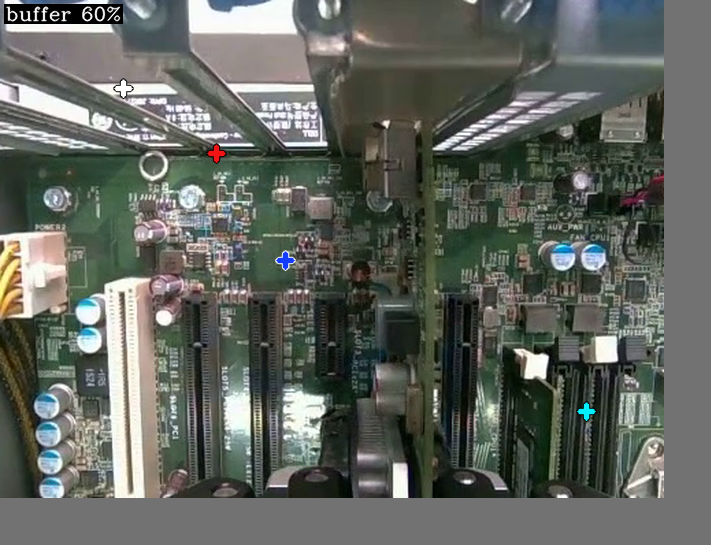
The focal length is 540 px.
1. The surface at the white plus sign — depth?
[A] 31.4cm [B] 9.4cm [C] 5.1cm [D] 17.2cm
[D]
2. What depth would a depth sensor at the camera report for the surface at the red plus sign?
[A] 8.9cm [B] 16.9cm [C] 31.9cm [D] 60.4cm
[B]
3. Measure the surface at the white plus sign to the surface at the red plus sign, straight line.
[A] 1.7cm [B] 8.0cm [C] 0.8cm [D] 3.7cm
[D]
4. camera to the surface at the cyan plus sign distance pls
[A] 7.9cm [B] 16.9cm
[B]
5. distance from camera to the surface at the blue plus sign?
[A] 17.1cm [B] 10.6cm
[A]
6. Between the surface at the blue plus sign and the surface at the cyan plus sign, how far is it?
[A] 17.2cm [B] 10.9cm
[B]
